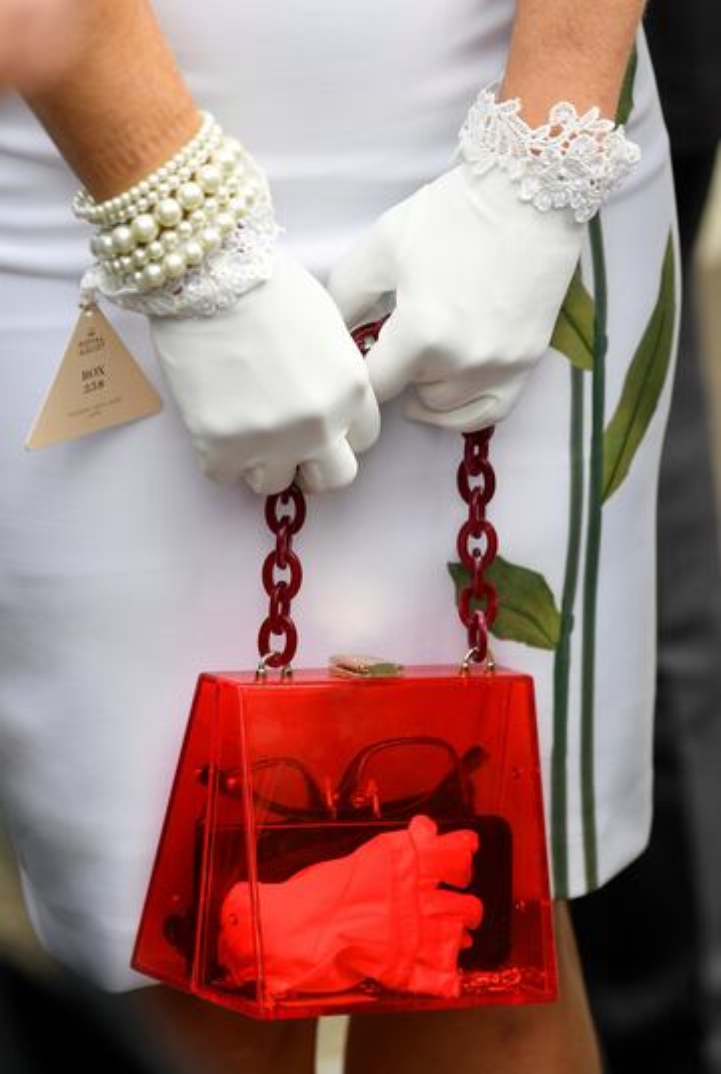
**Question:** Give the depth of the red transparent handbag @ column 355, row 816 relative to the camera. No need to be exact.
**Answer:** 1.5 m

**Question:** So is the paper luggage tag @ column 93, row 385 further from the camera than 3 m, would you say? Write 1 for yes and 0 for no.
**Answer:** 0

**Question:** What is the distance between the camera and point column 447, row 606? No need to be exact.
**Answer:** 1.5 m

